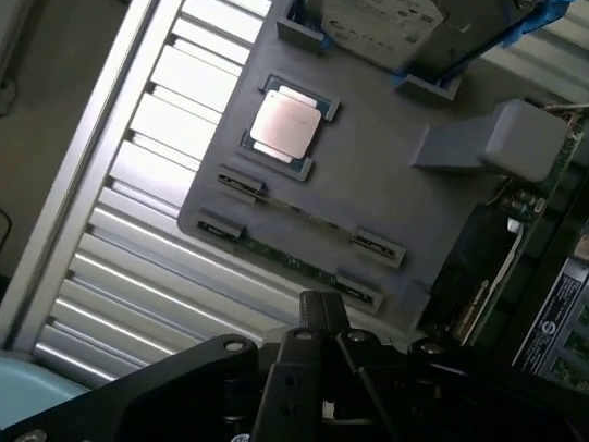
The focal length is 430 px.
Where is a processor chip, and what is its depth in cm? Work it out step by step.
Pixel: (289, 118)
Endpoints: (271, 156), (299, 94)
Apparent size = √((299 - 271)² + (156 - 94)²) = 68 px
Real size ≈ 4.9 cm
Depth = focal length · real size / apparent size = 430 · 4.9 / 68 = 31.0 cm
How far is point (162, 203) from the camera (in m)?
0.332
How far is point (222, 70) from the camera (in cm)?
32.4
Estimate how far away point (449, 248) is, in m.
0.318
